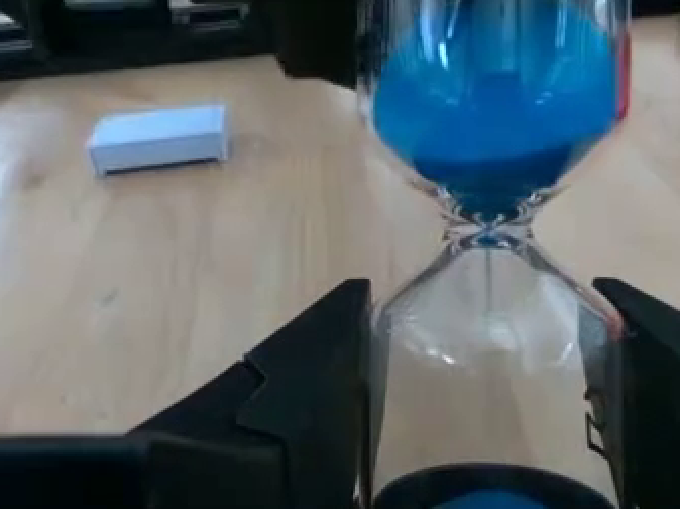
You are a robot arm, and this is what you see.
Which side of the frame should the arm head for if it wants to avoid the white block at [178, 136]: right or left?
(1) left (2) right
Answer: 2
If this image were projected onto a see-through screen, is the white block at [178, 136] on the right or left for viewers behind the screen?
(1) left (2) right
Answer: 2
